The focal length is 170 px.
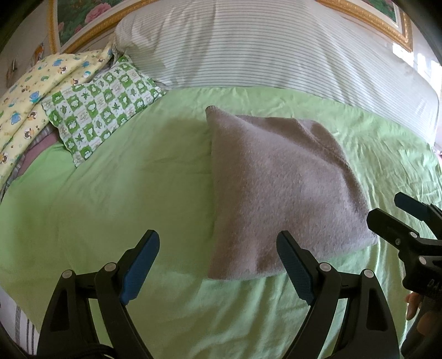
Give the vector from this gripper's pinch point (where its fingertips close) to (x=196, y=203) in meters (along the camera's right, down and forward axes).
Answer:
(-0.033, -0.007, 0.133)

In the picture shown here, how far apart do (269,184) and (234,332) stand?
17.6 centimetres

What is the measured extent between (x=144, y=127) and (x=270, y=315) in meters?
0.474

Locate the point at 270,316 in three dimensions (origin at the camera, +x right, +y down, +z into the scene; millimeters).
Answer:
(60, 152, 148)

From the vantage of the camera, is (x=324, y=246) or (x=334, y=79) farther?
(x=334, y=79)

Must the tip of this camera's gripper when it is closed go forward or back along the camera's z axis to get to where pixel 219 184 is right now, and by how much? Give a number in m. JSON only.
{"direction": "forward", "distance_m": 0.096}

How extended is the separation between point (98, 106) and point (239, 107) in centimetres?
39.6

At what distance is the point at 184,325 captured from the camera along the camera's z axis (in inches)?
5.81

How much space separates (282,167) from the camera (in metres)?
0.210

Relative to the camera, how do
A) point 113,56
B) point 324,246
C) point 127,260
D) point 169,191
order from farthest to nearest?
point 113,56, point 169,191, point 324,246, point 127,260

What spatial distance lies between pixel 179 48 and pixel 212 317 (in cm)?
62.0

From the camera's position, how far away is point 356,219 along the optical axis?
171 mm

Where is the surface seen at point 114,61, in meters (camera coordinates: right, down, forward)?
(-0.361, -0.428, 0.393)

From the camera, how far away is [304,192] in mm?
192

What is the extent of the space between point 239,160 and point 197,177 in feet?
0.336

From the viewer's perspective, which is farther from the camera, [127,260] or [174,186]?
[174,186]

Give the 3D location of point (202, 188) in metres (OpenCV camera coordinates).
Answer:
(-0.027, 0.006, 0.279)

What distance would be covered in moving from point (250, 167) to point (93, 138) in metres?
0.431

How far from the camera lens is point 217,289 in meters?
0.179

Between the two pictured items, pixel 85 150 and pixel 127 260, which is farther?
pixel 85 150

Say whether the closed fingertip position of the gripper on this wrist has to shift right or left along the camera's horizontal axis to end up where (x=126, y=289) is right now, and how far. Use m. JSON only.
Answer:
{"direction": "left", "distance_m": 0.042}

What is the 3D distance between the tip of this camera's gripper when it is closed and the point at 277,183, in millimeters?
101

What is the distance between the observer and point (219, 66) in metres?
0.429

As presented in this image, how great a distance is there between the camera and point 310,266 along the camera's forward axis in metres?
0.071

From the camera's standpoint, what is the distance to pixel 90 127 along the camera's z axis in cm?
35.4

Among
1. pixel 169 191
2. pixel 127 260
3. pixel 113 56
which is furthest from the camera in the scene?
pixel 113 56

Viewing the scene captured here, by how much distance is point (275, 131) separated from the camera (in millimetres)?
295
